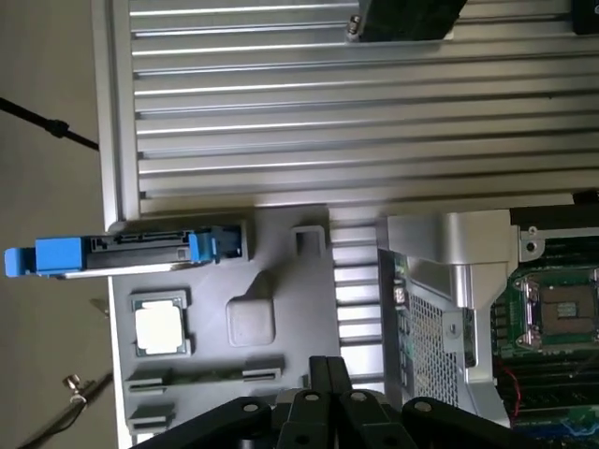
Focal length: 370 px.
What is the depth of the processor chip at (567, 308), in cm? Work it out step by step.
True size ≈ 4.6 cm
Endpoints: (567, 286), (569, 333)
Apparent size = √((569 − 567)² + (333 − 286)²) = 47 px
Distance from the camera = focal length × true size / apparent size = 370 × 4.6 / 47 = 36.2 cm
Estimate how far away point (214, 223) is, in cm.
36.1
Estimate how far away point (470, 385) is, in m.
0.215
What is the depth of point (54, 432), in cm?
47.1
